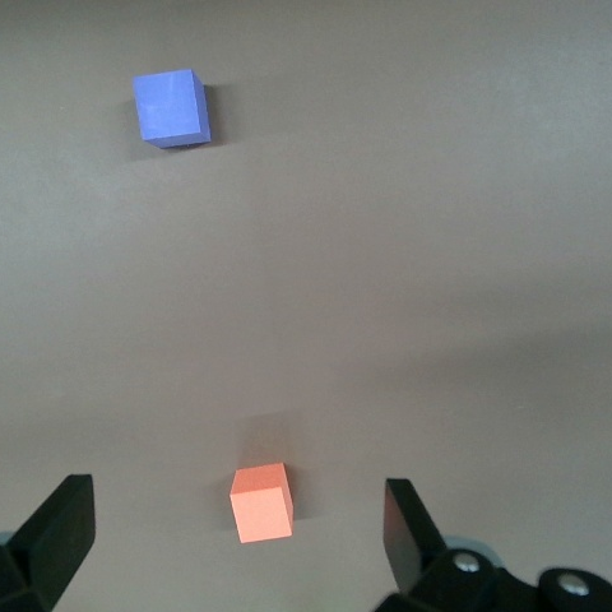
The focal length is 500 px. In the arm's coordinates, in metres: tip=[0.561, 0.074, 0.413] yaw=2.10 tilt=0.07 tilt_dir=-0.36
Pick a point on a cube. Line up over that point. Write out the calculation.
Cube: pixel (260, 491)
Spot straight below the gripper: (282, 302)
Offset right in the picture ≈ -0.025 m
Offset up in the picture ≈ -0.210 m
Picture right, in the arm's axes = (cos(yaw), sin(yaw)) = (cos(2.10), sin(2.10)) = (-0.505, 0.863)
Picture up, in the arm's axes = (-sin(yaw), cos(yaw)) = (-0.863, -0.505)
Move = offset right × picture right + offset up × picture up = -0.025 × (-0.505, 0.863) + (-0.210) × (-0.863, -0.505) = (0.194, 0.084) m
Goal = tip + move = (0.561, 0.074) + (0.194, 0.084) = (0.755, 0.158) m
Distance to move = √(0.194² + 0.084²) = 0.211 m
Lined up before the move (within 0.02 m)? 0.211 ≥ 0.02, so no
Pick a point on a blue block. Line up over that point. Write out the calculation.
Blue block: pixel (172, 109)
Spot straight below the gripper: (282, 302)
Offset right in the picture ≈ -0.103 m
Offset up in the picture ≈ 0.203 m
Picture right, in the arm's axes = (cos(yaw), sin(yaw)) = (cos(2.10), sin(2.10)) = (-0.505, 0.863)
Picture up, in the arm's axes = (-sin(yaw), cos(yaw)) = (-0.863, -0.505)
Move = offset right × picture right + offset up × picture up = -0.103 × (-0.505, 0.863) + 0.203 × (-0.863, -0.505) = (-0.123, -0.191) m
Goal = tip + move = (0.561, 0.074) + (-0.123, -0.191) = (0.438, -0.117) m
Distance to move = √((-0.123)² + (-0.191)²) = 0.227 m
Lined up before the move (within 0.02 m)? 0.227 ≥ 0.02, so no
